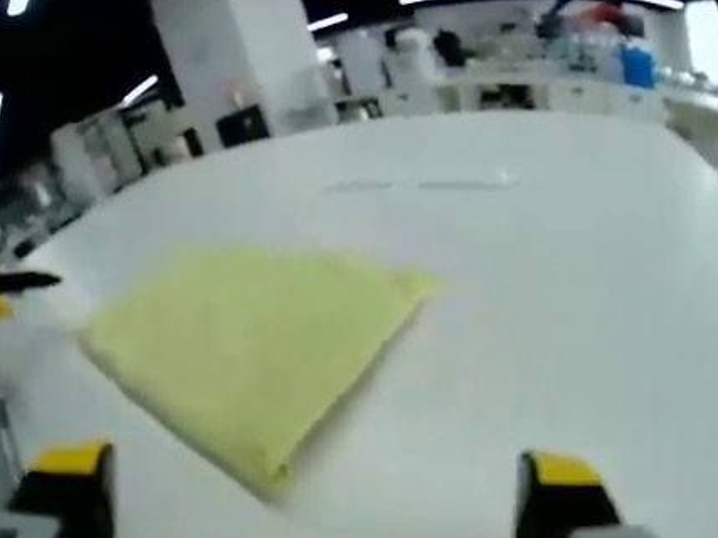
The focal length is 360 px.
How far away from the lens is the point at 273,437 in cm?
18.7

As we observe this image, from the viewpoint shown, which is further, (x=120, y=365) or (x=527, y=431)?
(x=120, y=365)

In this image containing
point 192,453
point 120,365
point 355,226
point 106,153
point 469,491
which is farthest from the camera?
point 106,153

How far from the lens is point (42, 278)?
32.9 cm

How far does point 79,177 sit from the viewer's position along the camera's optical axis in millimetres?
4586

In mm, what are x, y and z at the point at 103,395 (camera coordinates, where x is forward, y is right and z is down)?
(244, -230, 116)

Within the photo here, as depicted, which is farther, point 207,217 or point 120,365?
point 207,217

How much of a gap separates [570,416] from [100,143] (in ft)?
23.065

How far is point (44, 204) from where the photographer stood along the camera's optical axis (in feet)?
13.306

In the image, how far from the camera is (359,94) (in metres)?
2.423

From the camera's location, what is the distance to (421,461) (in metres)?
0.163

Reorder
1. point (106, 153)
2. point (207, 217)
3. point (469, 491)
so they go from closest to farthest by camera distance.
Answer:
point (469, 491) → point (207, 217) → point (106, 153)

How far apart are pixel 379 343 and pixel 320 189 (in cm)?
40.1

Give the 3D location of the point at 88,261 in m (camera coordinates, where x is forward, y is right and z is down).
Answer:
(0.626, -0.607, -0.026)

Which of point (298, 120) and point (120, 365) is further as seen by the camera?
point (298, 120)

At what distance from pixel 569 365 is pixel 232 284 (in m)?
0.317

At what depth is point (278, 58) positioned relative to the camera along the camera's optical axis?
2.713 m

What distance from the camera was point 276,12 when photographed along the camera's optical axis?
2609mm

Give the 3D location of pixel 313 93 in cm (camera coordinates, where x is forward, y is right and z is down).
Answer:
(255.8, -32.3, -141.2)

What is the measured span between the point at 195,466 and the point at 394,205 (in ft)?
1.227

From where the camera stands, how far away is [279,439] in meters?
0.185

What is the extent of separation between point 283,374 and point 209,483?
0.301ft

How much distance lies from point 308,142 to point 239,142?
1947 millimetres
